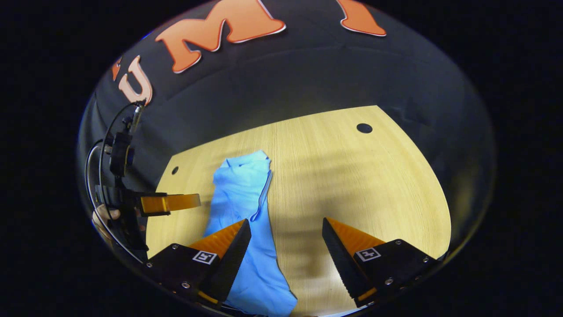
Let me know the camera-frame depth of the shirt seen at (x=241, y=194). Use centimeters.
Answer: 35.3 centimeters from the camera.
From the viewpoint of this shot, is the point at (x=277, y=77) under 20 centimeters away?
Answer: no
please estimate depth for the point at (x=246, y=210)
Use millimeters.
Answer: Roughly 311 millimeters from the viewpoint.
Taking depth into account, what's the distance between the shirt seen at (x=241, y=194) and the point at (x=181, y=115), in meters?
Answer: Approximately 0.425 meters.
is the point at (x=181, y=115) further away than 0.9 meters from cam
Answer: no
